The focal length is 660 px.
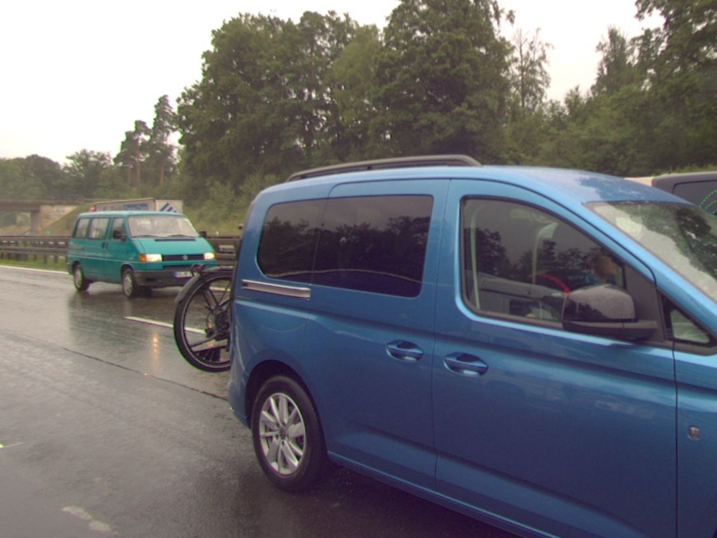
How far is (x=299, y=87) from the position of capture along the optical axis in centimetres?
7658

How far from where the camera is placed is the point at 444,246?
330cm

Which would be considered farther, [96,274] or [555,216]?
[96,274]

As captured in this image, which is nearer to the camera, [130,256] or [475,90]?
[130,256]

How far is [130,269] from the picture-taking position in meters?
14.8

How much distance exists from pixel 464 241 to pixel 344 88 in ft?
239

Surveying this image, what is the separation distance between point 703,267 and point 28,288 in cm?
1856

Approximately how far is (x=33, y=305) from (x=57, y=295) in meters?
2.31

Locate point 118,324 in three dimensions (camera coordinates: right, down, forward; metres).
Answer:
(-5.21, 1.15, 15.43)

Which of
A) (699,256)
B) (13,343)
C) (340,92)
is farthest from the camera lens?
(340,92)

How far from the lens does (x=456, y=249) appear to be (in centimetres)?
333

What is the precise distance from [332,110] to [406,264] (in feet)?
248

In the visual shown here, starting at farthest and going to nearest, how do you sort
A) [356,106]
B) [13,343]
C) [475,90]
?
[356,106] → [475,90] → [13,343]

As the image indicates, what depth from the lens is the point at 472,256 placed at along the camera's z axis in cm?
335

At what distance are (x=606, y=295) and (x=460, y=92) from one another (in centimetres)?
5702

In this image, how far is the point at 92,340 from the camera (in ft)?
53.3

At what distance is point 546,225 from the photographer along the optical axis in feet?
8.56

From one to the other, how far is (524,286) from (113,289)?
43.2ft

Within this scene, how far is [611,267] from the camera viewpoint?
2434 mm

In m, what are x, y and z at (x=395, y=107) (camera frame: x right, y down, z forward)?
(3.61, -14.79, 61.35)

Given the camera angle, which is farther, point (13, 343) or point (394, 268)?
point (13, 343)

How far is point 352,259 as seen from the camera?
3.24m

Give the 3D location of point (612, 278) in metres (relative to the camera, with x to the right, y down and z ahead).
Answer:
(0.99, 0.04, 2.47)
